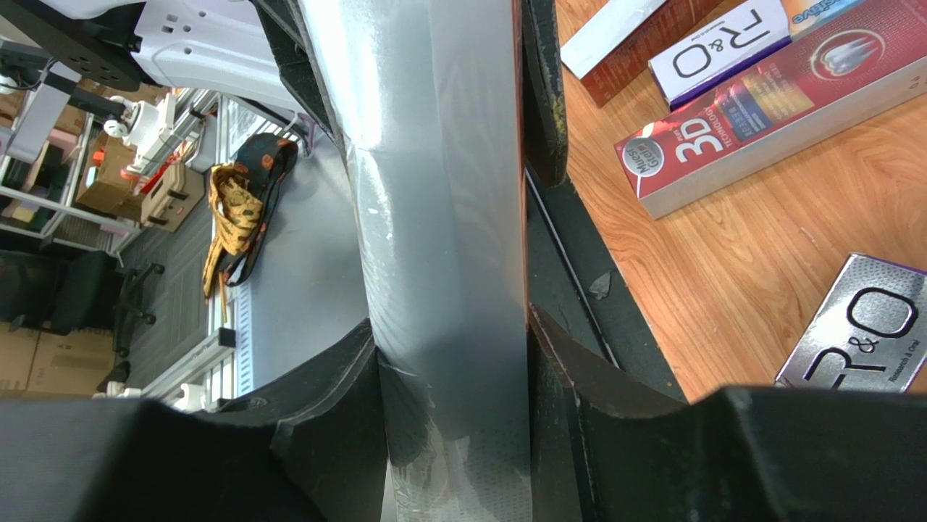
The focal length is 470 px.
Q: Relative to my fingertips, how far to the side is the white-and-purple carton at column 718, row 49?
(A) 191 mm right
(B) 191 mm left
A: (A) 191 mm right
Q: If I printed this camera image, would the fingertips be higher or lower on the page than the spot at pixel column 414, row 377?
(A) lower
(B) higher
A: (B) higher
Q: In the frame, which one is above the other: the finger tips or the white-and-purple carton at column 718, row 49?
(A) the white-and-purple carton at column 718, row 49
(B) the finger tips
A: (A) the white-and-purple carton at column 718, row 49
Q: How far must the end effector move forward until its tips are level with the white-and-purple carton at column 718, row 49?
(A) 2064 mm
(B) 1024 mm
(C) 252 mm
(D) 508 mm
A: (C) 252 mm
